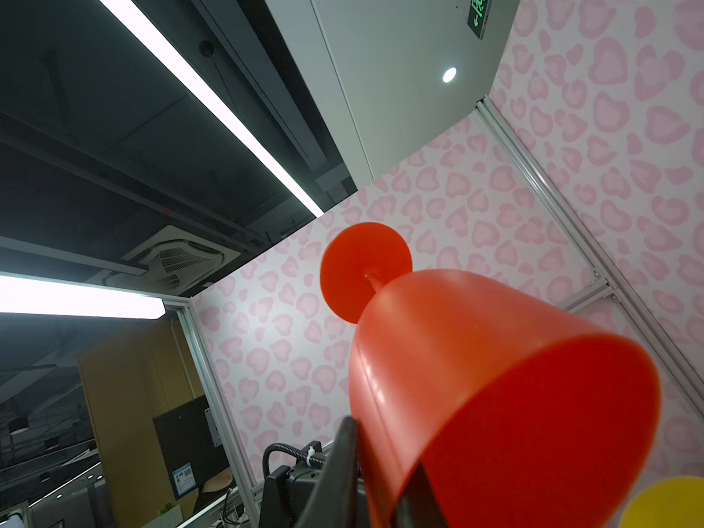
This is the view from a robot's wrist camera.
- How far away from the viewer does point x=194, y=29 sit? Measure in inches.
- Roughly 83.0 in.
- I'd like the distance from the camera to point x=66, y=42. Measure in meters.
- 1.872 m, roughly.
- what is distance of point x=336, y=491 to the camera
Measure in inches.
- Around 2.5 in.
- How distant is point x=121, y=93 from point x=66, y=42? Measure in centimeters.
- About 36.5 cm apart.
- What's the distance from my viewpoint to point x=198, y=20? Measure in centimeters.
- About 207.2 cm from the camera.
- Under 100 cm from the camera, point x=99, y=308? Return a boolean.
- true
